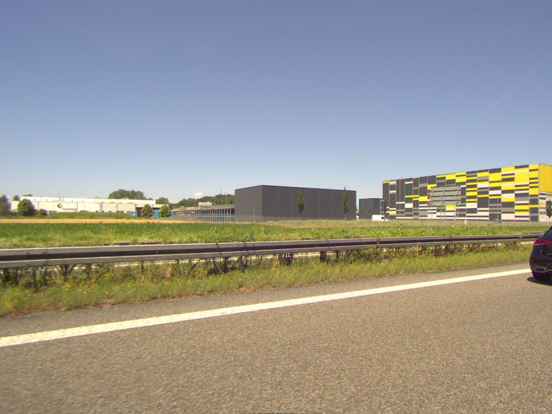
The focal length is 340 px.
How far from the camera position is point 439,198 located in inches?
1816

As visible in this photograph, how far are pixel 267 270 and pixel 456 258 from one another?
6.24 m

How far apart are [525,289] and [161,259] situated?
747 cm

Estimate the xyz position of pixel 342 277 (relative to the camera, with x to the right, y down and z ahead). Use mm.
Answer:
(1487, 1517, 7512)

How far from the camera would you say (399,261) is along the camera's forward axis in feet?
30.2

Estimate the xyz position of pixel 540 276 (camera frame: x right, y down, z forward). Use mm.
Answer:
(4314, 1087, 5449)

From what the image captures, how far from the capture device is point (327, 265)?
27.3 ft

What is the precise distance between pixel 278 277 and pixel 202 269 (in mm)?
1629

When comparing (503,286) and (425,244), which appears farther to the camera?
(425,244)

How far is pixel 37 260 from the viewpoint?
5929 mm

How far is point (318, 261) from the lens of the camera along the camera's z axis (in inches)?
343

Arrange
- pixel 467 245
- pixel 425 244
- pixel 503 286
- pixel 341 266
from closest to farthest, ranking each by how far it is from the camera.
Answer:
pixel 503 286
pixel 341 266
pixel 425 244
pixel 467 245

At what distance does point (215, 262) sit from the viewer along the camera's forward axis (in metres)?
8.02

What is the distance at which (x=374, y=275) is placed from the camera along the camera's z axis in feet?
25.2

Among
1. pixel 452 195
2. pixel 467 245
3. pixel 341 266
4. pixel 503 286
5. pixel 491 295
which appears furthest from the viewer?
pixel 452 195

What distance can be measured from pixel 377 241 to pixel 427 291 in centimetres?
379

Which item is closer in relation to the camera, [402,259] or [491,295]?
[491,295]

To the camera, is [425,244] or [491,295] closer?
[491,295]

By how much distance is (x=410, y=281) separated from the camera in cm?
716

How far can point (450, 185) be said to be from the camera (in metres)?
44.9

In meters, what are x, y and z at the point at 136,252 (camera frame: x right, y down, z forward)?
(-2.73, 0.85, 6.70)

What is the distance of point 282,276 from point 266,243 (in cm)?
133

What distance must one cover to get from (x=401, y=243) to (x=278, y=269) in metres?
4.70
